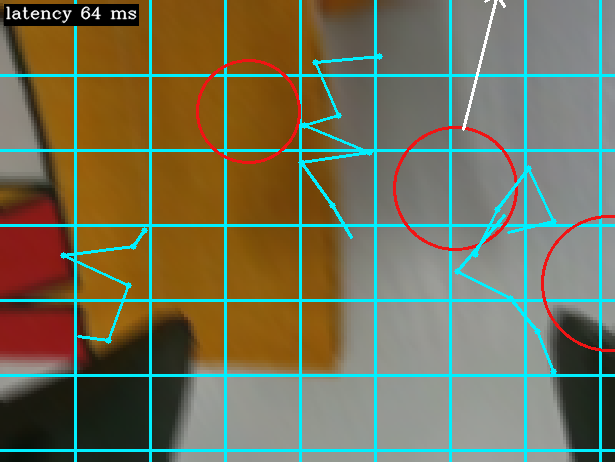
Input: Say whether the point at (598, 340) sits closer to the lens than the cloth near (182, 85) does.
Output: Yes
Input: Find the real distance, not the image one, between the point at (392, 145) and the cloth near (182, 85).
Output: 5 centimeters
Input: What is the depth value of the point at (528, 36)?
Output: 15 centimeters
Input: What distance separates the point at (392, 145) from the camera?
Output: 16 centimeters
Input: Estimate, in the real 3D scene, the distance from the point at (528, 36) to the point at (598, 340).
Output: 7 centimeters
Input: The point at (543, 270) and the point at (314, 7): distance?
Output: 8 centimeters
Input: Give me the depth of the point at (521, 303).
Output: 17 centimeters
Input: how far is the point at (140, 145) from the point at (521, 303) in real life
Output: 10 centimeters
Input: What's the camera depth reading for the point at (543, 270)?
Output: 16 centimeters
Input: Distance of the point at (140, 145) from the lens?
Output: 17 centimeters
